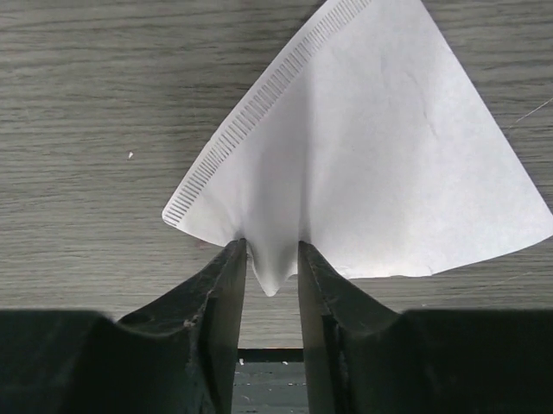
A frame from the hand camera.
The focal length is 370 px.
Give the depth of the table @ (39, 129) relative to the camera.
About 12.6 cm.
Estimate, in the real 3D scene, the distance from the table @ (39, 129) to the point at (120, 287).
About 7.5 cm.
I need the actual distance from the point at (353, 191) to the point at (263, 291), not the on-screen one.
About 6.3 cm.
